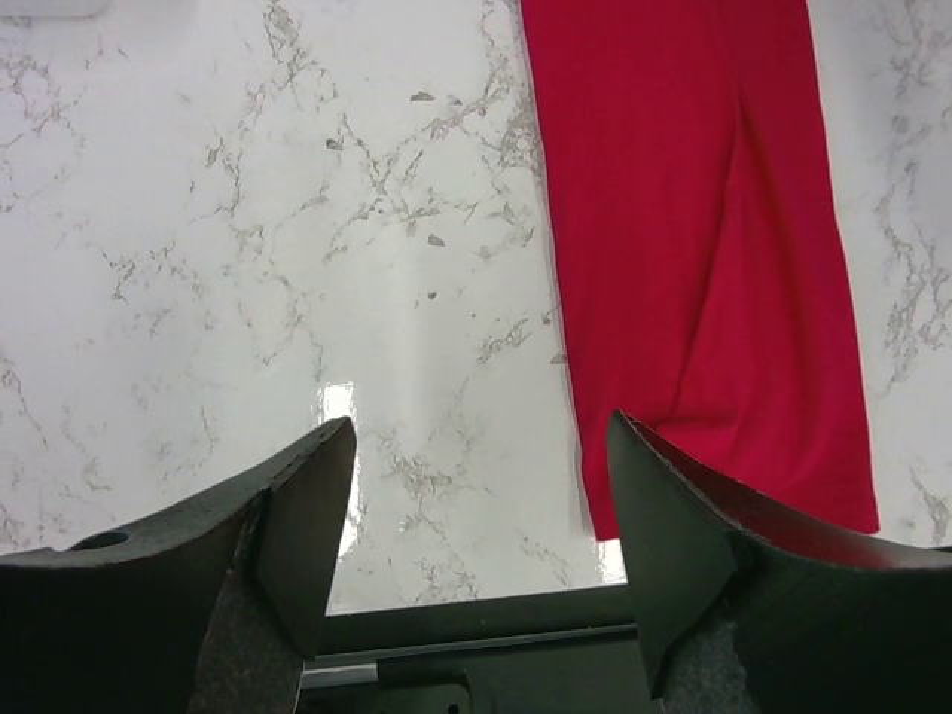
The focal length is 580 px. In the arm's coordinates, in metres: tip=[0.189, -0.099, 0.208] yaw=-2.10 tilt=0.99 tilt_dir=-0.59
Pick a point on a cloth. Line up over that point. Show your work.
Cloth: at (702, 267)
Spot straight below the gripper: (451, 425)
Gap right in the image ≈ 0.155 m
Gap up in the image ≈ 0.099 m
Image right, in the arm's axes = (cos(yaw), sin(yaw)) = (cos(-2.10), sin(-2.10)) = (-0.505, -0.863)
Image up, in the arm's axes = (-sin(yaw), cos(yaw)) = (0.863, -0.505)
Move = gap right · image right + gap up · image up = 0.155 · (-0.505, -0.863) + 0.099 · (0.863, -0.505) = (0.007, -0.184) m
New position = tip + move = (0.189, -0.099) + (0.007, -0.184) = (0.196, -0.283) m
Length of the move = √(0.007² + (-0.184)²) = 0.184 m
Lined up before the move (within 0.02 m)? 0.184 ≥ 0.02, so no
